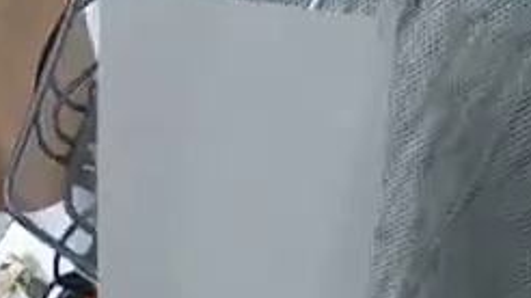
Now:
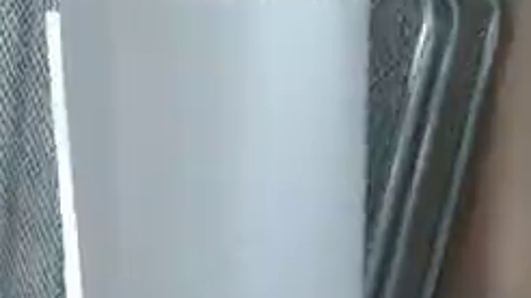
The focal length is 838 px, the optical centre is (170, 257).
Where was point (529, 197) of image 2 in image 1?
out of view
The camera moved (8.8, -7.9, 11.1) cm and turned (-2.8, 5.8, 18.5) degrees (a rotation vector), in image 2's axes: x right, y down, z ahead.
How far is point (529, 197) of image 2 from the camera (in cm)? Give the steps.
Same point in image 1: out of view, so can't triangulate
Depth by eye ≈ 42.9 cm
